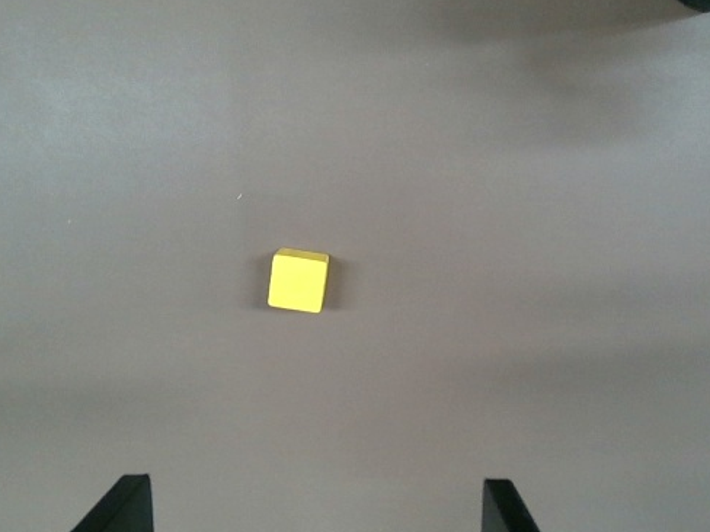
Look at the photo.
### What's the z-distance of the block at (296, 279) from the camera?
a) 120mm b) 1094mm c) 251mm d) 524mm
d)

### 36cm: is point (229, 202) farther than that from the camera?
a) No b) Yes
b)

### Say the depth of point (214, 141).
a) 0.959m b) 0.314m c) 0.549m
c)

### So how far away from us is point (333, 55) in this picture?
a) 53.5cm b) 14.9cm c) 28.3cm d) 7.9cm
a)

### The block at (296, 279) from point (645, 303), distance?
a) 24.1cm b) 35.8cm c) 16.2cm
b)

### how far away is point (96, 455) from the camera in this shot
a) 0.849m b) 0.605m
b)

